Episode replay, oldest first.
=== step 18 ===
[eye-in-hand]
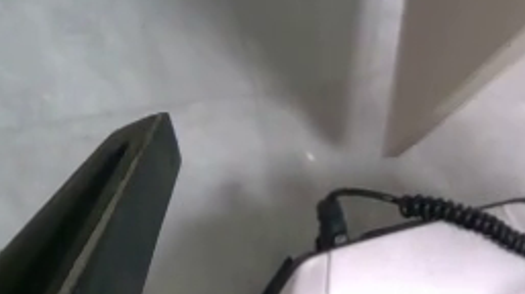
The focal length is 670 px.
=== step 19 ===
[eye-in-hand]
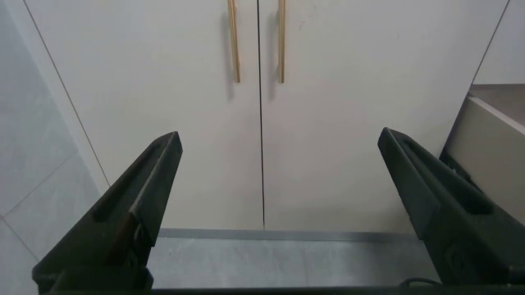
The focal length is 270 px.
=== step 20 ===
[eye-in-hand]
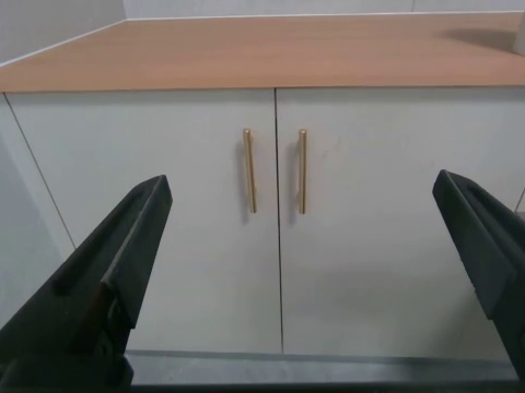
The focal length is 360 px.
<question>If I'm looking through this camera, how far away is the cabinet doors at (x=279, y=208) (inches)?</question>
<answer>It's about 23.6in away.</answer>
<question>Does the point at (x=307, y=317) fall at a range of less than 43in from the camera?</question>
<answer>Yes</answer>
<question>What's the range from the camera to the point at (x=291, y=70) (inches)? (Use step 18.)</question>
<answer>The camera is 34.5in from the point at (x=291, y=70).</answer>
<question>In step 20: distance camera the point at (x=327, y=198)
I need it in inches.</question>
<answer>I'd estimate 22.8in.</answer>
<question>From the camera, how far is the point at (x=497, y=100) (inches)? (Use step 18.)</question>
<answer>The camera is 35.2in from the point at (x=497, y=100).</answer>
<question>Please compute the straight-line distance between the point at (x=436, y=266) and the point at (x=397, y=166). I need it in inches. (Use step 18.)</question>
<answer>Roughly 11.6in.</answer>
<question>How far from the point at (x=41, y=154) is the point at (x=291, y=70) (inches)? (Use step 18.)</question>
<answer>~12.4in</answer>
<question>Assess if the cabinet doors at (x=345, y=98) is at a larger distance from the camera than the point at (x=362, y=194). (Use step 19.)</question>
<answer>No</answer>
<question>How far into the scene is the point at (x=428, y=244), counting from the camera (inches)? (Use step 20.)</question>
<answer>24.4in from the camera.</answer>
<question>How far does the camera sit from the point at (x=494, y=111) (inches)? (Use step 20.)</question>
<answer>Around 18.6in.</answer>
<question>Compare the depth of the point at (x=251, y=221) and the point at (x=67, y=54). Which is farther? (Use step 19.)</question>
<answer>The more distant is the point at (x=251, y=221).</answer>
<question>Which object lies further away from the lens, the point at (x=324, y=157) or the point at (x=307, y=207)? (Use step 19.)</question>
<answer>The point at (x=307, y=207) is deeper.</answer>
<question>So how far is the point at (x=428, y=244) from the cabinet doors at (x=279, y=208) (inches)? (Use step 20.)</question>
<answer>Straight line: 10.9in.</answer>
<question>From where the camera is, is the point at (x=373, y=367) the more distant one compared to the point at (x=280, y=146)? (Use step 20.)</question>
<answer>Yes</answer>
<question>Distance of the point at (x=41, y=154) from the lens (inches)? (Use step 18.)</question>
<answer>Close to 32.1in.</answer>
